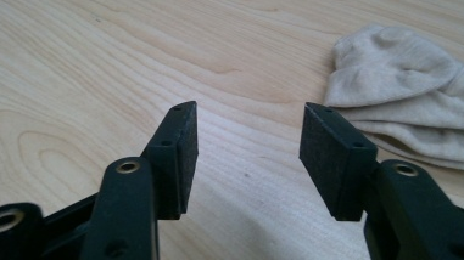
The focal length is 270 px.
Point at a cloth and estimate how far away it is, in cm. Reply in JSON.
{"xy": [407, 92], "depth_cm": 14.7}
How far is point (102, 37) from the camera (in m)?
0.224
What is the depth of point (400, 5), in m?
0.277
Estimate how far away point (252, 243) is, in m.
0.129
